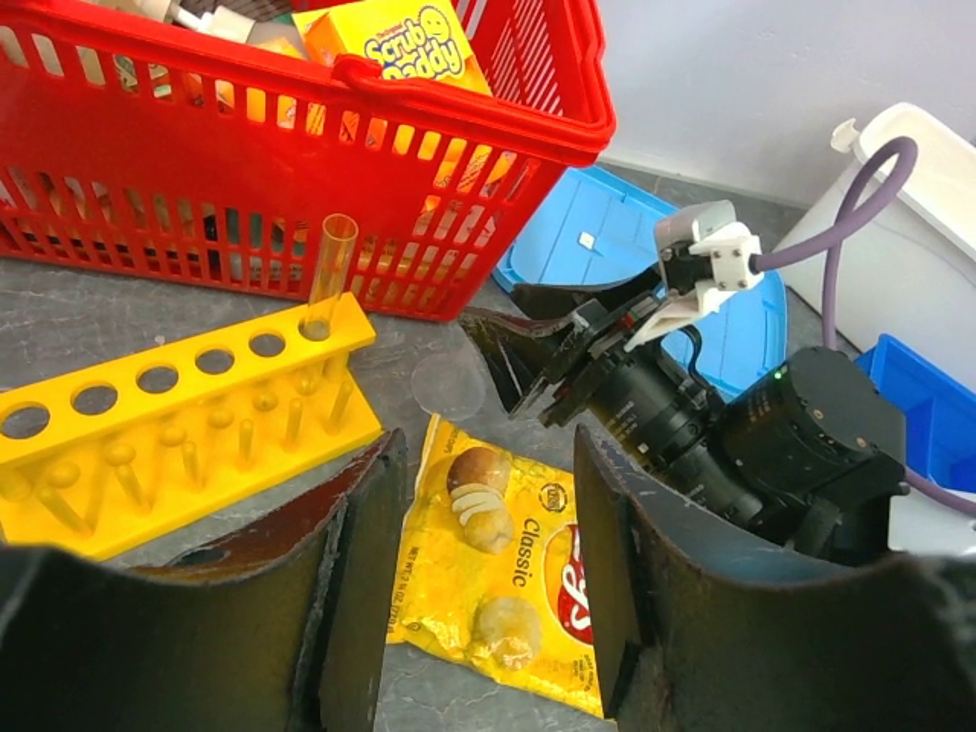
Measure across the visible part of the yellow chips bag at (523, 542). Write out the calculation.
Physical span ~ 15.8 cm
Endpoints: (480, 671), (549, 467)
Apparent span = sqrt((549 - 480)**2 + (671 - 467)**2) = 215 px
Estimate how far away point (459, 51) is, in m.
0.422
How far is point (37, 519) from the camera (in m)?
0.346
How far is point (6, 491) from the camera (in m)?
0.337
